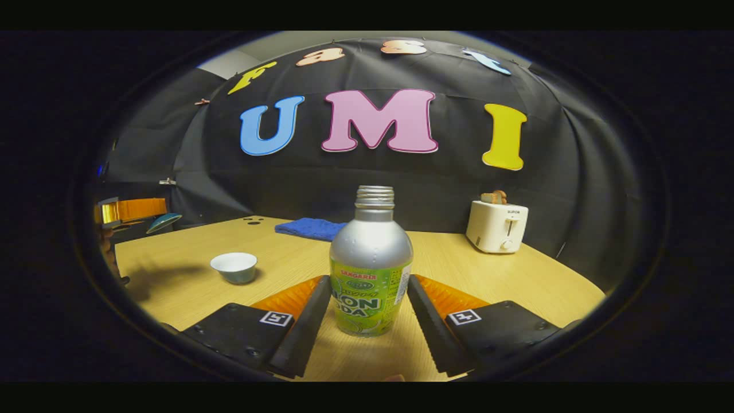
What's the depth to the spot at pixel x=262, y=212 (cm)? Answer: approximately 69.3 cm
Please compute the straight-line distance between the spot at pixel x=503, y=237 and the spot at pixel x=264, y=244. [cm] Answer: approximately 64.8 cm
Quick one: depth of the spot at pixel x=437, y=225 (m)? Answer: approximately 0.586 m
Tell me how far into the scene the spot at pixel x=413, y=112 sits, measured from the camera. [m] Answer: approximately 0.430 m
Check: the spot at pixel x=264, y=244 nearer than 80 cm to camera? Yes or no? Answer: yes
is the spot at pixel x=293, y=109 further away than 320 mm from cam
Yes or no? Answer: yes
